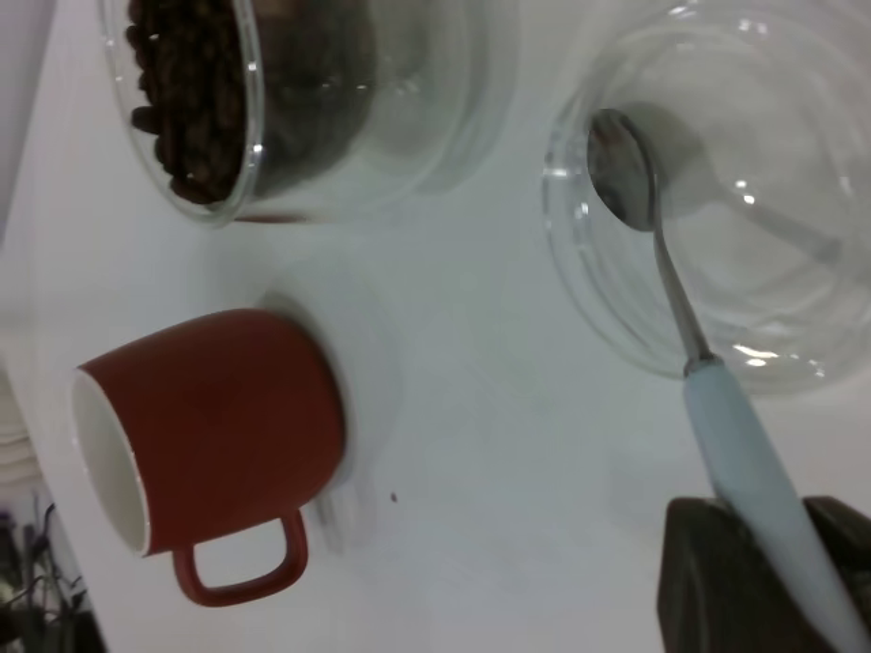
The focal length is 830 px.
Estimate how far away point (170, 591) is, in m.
0.625
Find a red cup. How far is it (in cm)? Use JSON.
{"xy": [210, 422], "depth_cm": 31.1}
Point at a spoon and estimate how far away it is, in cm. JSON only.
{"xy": [745, 468], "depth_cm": 12.1}
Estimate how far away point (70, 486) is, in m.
0.809
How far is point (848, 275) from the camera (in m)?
0.172
